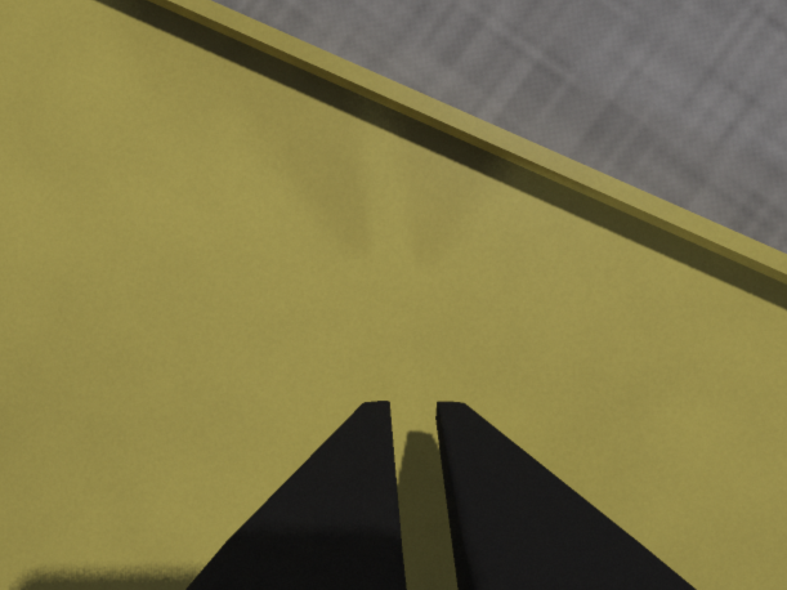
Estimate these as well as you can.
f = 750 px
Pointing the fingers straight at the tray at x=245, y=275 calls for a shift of 2.8 centimetres to the left and 0.9 centimetres up.
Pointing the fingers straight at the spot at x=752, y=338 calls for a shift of 5.7 centimetres to the right and 0.4 centimetres up.
